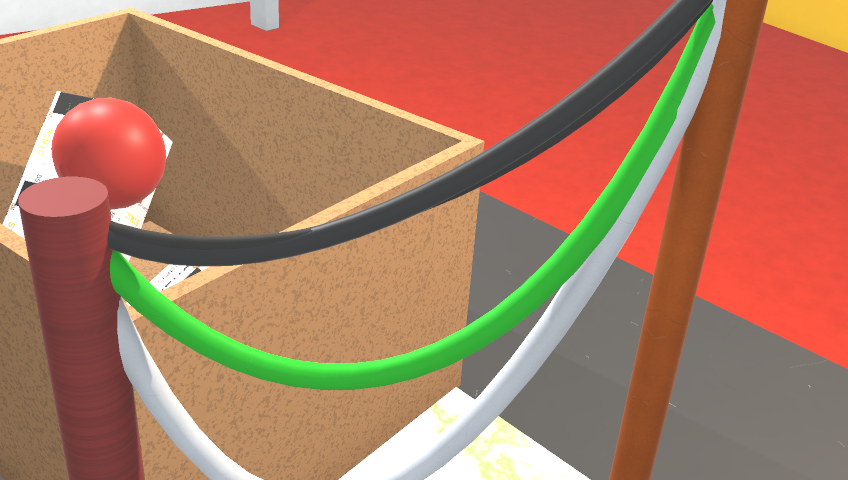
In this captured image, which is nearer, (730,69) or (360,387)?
(730,69)

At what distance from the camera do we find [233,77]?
802 mm

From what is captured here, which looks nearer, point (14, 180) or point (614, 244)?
point (614, 244)

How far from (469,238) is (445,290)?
42mm

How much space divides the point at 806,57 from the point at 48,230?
163.68 inches

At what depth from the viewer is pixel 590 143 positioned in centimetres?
313.4

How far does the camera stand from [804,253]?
2.597 meters

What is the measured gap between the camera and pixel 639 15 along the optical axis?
4377 millimetres

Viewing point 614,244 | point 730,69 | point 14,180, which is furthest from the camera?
point 14,180

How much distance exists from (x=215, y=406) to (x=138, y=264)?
0.399m

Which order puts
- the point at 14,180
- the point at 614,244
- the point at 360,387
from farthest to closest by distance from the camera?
the point at 14,180, the point at 360,387, the point at 614,244

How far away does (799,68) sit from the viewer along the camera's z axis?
12.737 ft

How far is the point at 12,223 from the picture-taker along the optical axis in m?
0.723

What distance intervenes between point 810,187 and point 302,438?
2.666 meters

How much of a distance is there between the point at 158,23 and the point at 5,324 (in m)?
0.372

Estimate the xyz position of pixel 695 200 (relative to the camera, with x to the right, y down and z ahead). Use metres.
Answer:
(0.091, -0.013, 0.320)

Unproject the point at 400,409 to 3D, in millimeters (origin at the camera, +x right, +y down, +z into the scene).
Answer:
(-18, 127, 717)

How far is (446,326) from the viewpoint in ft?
2.383

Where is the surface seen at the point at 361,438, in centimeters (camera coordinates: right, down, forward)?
(-4.5, 14.3, 68.6)

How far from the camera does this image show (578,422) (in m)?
0.752

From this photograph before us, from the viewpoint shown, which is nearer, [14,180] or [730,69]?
[730,69]

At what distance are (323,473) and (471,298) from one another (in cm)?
27.8

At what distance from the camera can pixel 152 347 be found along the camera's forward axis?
0.484 m
